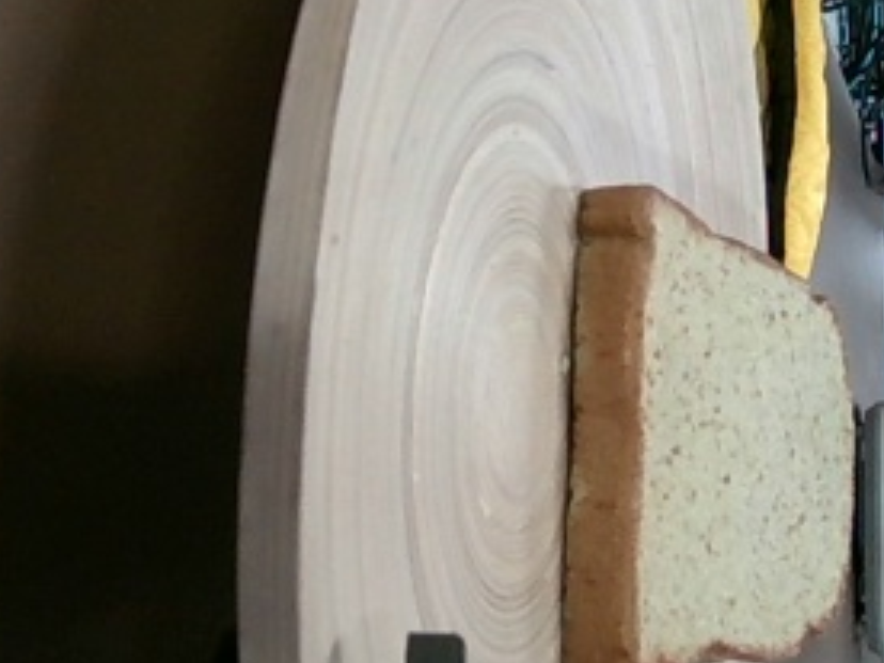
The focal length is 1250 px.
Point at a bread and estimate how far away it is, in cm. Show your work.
Location: (709, 539)
Opposite edges: (704, 662), (720, 239)
Size in the image = sqrt((720 - 704)^2 + (662 - 239)^2) = 423 px
Real size: about 10.4 cm
Depth = focal length * real size / size in the image = 1250 * 10.4 / 423 = 30.7 cm
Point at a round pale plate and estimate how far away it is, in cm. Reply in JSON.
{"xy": [523, 27], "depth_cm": 25.0}
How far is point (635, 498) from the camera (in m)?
0.28
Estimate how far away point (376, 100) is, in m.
0.17
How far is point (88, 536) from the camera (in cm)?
15.2
